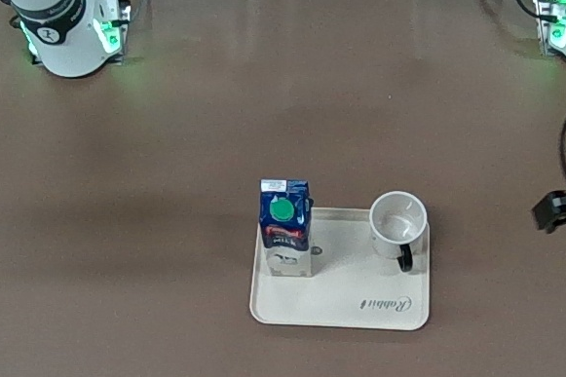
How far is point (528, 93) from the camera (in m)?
1.257
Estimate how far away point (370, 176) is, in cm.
119.4
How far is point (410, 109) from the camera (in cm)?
124.2
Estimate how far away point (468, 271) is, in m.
1.123
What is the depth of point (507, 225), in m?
1.168
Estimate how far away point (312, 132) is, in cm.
122.8
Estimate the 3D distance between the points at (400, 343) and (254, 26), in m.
0.715
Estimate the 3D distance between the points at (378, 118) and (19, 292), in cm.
72.7
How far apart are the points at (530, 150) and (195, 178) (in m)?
0.634
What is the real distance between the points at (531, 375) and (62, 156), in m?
0.945
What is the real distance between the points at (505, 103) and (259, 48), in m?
0.497
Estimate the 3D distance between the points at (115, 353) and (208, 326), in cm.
16.2
